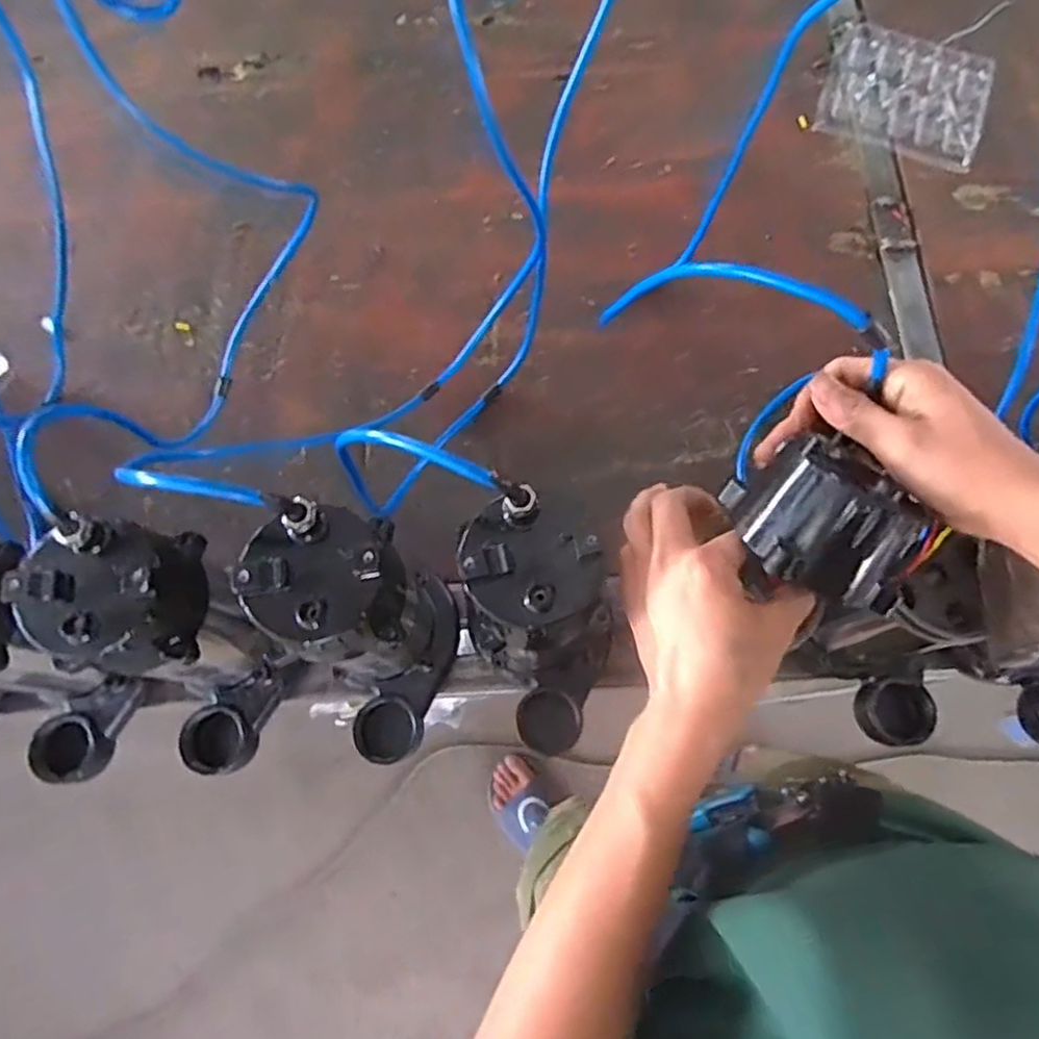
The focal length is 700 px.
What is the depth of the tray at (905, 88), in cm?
78.7
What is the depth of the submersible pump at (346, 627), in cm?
49.4
